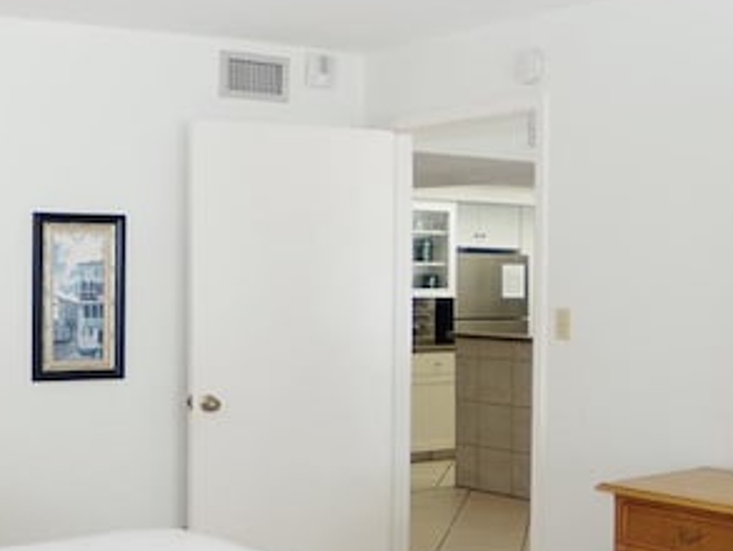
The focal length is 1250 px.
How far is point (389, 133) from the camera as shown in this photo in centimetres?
529

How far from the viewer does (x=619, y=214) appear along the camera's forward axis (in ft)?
14.4

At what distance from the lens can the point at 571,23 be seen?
179 inches

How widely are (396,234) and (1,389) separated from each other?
1.78 m

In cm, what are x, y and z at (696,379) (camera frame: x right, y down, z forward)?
(105, 34, 416)

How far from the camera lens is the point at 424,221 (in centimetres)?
1010

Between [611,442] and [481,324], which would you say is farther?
[481,324]

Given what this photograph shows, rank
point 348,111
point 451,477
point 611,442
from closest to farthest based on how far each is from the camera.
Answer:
1. point 611,442
2. point 348,111
3. point 451,477

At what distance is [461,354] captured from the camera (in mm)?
8355

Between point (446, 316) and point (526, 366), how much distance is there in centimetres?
201

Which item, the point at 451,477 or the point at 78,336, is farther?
the point at 451,477

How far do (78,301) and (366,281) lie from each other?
121 centimetres

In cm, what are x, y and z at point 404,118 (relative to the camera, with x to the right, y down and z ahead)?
(15, -65, 527)

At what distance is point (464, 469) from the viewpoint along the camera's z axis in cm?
813

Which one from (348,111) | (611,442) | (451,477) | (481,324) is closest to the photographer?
(611,442)

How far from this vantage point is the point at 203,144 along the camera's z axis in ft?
16.1

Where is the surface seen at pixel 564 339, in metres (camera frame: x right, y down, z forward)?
(0.70, 0.23, 4.56)

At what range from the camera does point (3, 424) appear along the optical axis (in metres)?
4.62

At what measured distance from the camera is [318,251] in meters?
5.14

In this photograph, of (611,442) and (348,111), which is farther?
(348,111)

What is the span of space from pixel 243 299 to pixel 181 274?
294 mm

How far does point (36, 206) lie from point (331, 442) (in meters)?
1.53

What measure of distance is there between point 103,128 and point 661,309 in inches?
86.2
